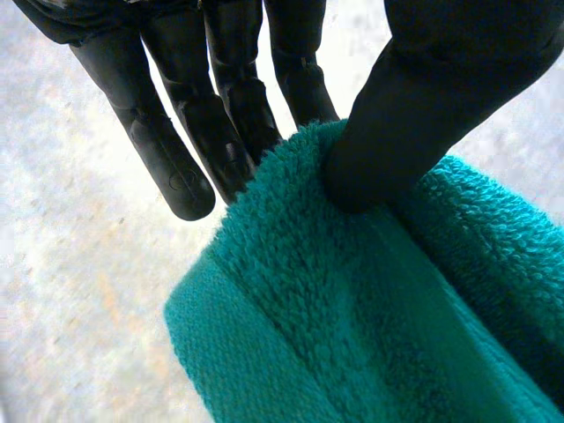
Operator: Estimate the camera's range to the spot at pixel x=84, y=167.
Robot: The camera is 29.4 in from the spot at pixel x=84, y=167.
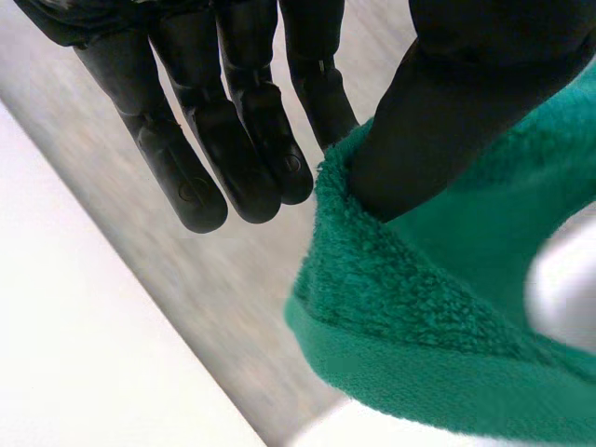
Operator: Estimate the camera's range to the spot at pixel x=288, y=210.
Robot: The camera is 23.8 in from the spot at pixel x=288, y=210.
